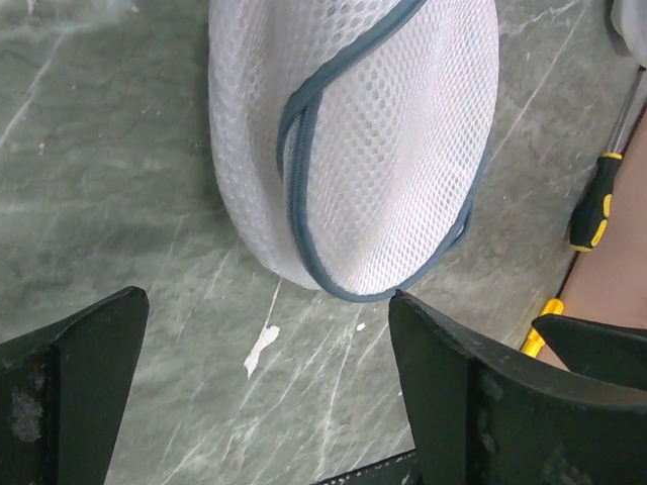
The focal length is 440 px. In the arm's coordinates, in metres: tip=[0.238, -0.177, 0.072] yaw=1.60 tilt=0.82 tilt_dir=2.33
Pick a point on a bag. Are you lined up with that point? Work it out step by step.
Bag: pixel (352, 81)
Going straight down, the gripper lands at: (183, 243)
Offset right in the image: about 0.033 m
Offset up in the image: about 0.069 m
Image right, in the arm's axes = (cos(yaw), sin(yaw)) = (cos(1.60), sin(1.60)) = (-0.029, 1.000)
Image up, in the arm's axes = (-sin(yaw), cos(yaw)) = (-1.000, -0.029)
Move = offset right * image right + offset up * image up = 0.033 * (-0.029, 1.000) + 0.069 * (-1.000, -0.029) = (-0.070, 0.031) m
New position = tip + move = (0.238, -0.177) + (-0.070, 0.031) = (0.168, -0.146) m
Distance to move = sqrt((-0.070)^2 + 0.031^2) = 0.077 m
Lined up (within 0.02 m)? 0.077 >= 0.02, so no
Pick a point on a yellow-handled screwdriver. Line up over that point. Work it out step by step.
Yellow-handled screwdriver: pixel (589, 216)
Going straight down, the gripper lands at: (183, 243)
Offset right in the image: about 0.436 m
Offset up in the image: about -0.062 m (as if seen from straight overhead; perspective puts the point's pixel above the landing spot)
Image right, in the arm's axes = (cos(yaw), sin(yaw)) = (cos(1.60), sin(1.60)) = (-0.029, 1.000)
Image up, in the arm's axes = (-sin(yaw), cos(yaw)) = (-1.000, -0.029)
Move = offset right * image right + offset up * image up = 0.436 * (-0.029, 1.000) + (-0.062) * (-1.000, -0.029) = (0.049, 0.438) m
New position = tip + move = (0.238, -0.177) + (0.049, 0.438) = (0.287, 0.261) m
Distance to move = sqrt(0.049^2 + 0.438^2) = 0.441 m
Lined up before the move (within 0.02 m)? 0.441 >= 0.02, so no
